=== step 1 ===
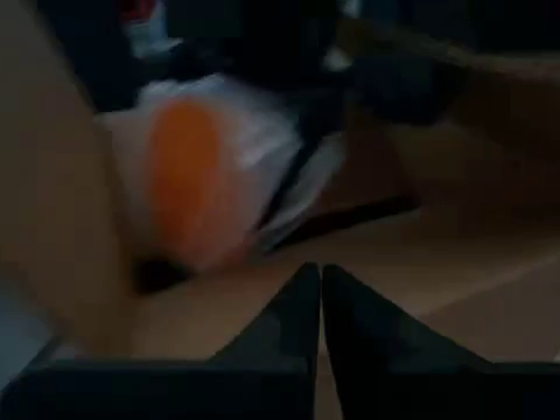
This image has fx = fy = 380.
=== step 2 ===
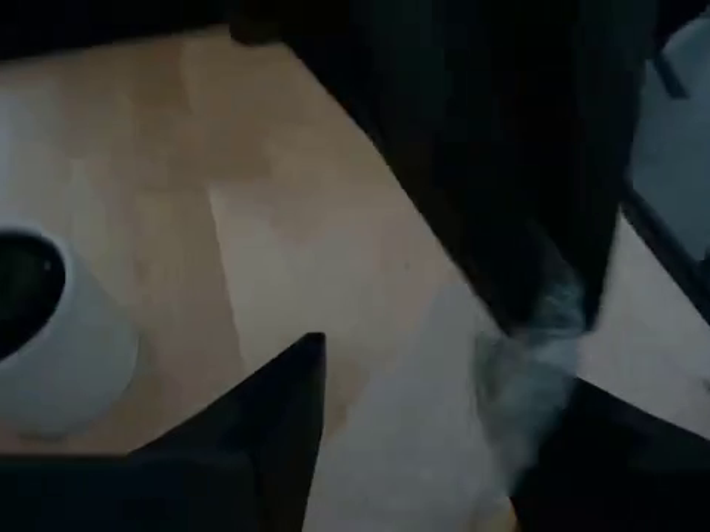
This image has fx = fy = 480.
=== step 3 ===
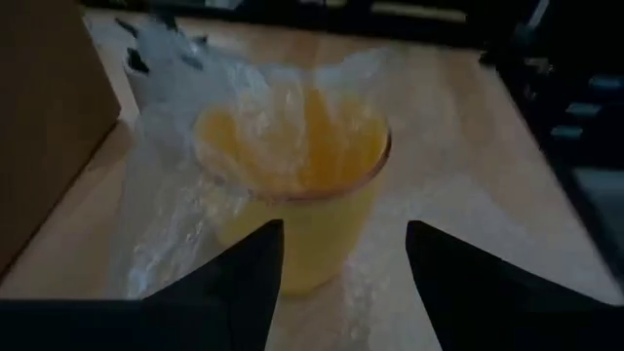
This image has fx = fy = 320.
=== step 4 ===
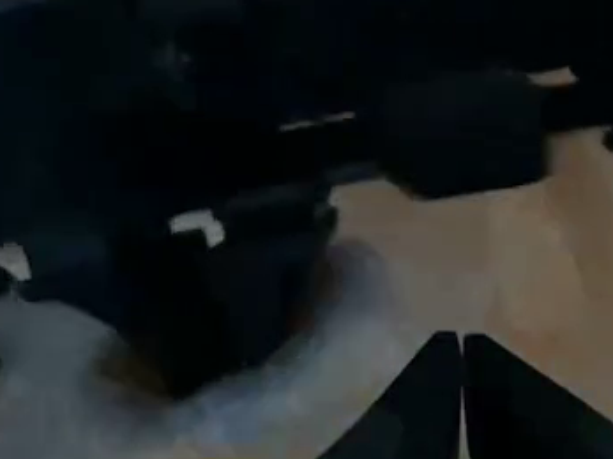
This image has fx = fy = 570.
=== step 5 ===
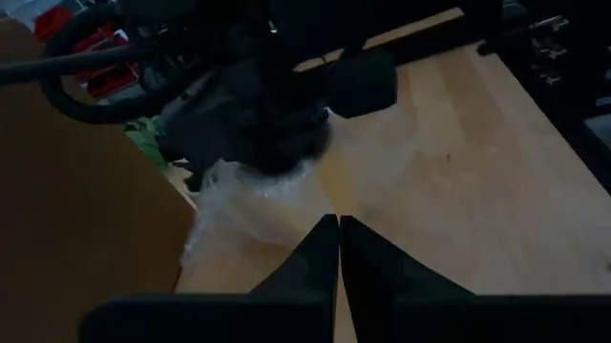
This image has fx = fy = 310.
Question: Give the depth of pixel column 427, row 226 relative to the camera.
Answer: 26.8 centimetres.

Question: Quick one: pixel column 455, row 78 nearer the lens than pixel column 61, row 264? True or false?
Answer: False.

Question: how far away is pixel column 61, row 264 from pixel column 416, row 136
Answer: 35.8 centimetres.

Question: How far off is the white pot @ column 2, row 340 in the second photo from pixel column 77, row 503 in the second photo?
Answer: 17.7 centimetres.

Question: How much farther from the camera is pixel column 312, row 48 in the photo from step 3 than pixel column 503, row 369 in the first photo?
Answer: 41.7 centimetres.

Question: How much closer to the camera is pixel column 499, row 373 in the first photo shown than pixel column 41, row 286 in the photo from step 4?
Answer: 12.0 centimetres.

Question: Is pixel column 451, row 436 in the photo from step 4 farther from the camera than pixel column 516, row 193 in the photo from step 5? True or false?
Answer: False.

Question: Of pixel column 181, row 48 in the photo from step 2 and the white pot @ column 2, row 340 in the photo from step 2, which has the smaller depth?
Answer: The white pot @ column 2, row 340 in the photo from step 2.

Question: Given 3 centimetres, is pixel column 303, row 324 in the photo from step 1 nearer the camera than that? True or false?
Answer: False.

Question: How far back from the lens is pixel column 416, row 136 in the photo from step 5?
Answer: 36.3 centimetres.

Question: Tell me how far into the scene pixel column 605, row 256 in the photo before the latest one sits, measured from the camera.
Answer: 30.6 centimetres.

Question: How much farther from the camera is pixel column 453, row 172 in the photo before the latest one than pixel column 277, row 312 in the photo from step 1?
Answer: 5.0 centimetres.

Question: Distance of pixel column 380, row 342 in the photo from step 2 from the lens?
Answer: 25.5 centimetres.

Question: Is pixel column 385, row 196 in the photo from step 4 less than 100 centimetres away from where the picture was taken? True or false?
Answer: True.

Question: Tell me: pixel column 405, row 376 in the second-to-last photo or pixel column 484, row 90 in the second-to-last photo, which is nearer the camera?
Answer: Pixel column 405, row 376 in the second-to-last photo.

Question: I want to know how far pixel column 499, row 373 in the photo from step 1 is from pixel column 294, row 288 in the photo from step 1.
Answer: 5.5 centimetres.

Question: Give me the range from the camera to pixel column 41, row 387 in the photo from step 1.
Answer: 3.4 centimetres.

